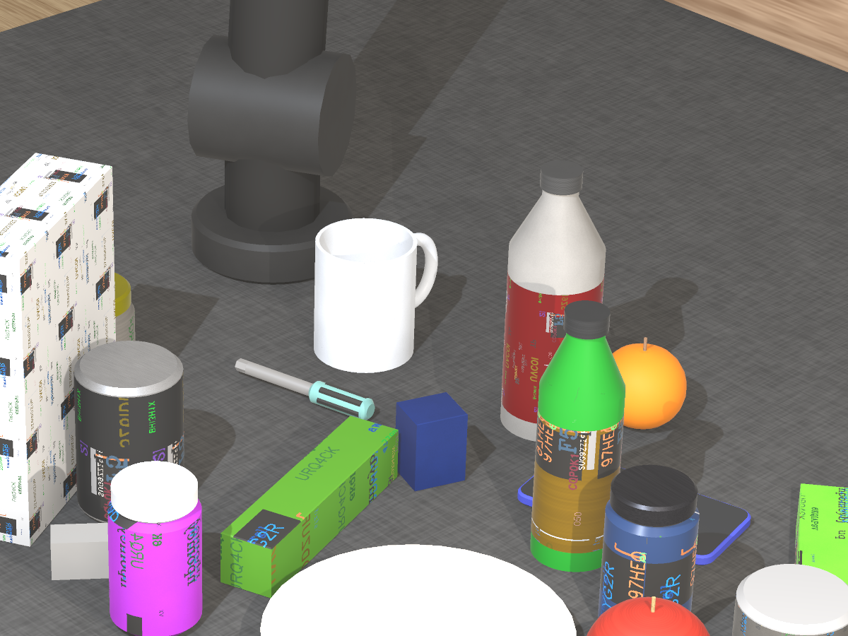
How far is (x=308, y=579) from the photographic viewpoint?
1982mm

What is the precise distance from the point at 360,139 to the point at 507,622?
761 millimetres

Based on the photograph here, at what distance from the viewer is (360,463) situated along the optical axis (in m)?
2.068

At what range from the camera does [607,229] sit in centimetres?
248.7

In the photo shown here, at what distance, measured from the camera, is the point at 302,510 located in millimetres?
2013

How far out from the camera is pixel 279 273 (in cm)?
237.3

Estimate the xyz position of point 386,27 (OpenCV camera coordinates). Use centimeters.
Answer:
(-3.6, -27.5, 284.8)

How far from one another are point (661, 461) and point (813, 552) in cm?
19.9

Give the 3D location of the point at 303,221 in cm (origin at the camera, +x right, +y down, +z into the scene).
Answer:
(-9.6, -7.7, 239.4)

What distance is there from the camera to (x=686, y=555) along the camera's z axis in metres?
1.925

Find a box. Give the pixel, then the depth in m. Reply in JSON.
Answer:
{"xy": [308, 507], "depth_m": 2.017}

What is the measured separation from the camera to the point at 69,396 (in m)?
2.056

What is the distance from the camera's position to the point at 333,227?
89.51 inches

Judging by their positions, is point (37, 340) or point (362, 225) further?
point (362, 225)

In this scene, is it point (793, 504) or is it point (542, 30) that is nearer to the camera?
point (793, 504)

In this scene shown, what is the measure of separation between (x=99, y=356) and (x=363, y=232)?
0.311 metres

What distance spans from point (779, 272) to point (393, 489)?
46.6 cm

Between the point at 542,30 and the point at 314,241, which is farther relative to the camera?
the point at 542,30
